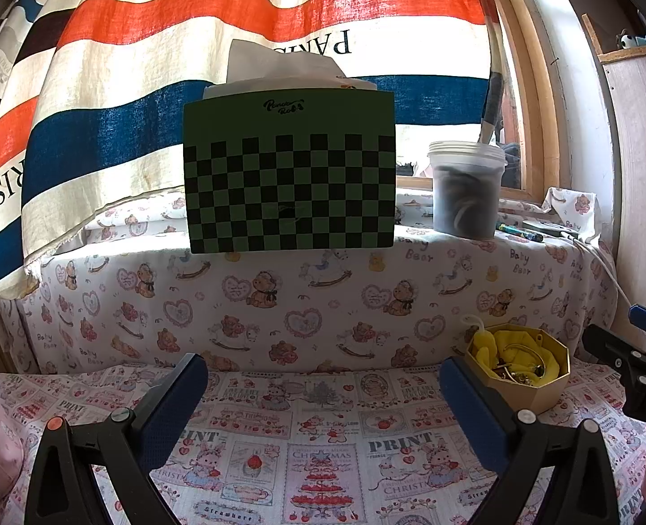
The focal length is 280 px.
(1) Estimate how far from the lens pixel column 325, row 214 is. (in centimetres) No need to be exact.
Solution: 21 cm.
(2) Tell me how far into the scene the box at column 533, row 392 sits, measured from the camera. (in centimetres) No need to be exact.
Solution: 16 cm.
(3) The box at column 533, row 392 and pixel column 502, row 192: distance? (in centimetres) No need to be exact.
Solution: 35 cm.
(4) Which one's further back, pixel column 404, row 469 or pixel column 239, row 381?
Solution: Pixel column 239, row 381.
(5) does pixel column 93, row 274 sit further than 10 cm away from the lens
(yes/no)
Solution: Yes.
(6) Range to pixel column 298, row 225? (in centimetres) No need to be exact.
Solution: 22 cm.
